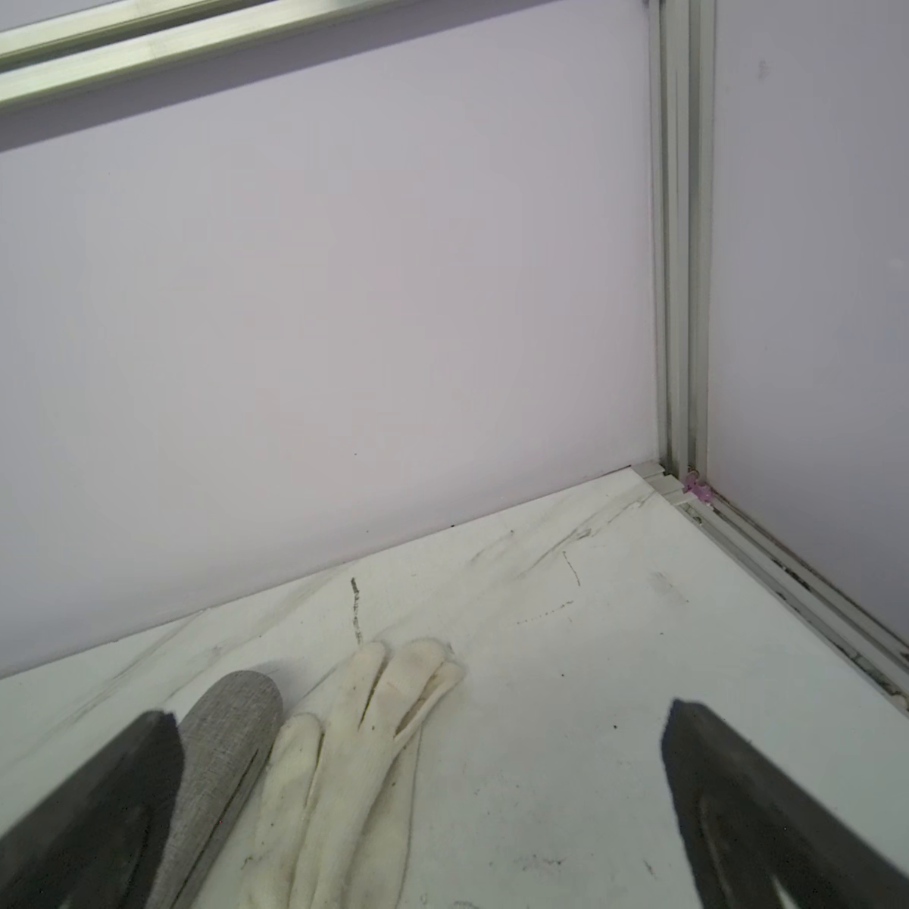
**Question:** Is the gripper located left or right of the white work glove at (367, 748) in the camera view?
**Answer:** right

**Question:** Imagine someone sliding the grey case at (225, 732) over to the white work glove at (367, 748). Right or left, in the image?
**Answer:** right

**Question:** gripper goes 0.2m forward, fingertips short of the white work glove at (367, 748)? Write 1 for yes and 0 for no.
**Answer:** 0

